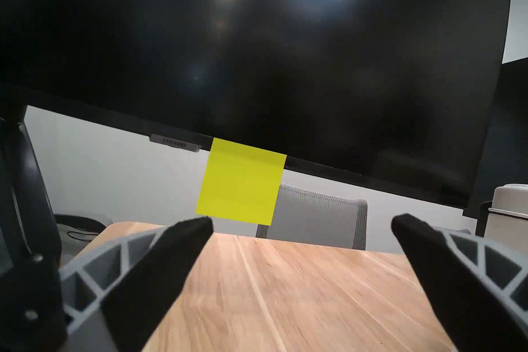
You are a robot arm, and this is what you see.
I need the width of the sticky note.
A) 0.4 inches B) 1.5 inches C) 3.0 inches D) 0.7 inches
C

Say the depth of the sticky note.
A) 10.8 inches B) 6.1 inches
A

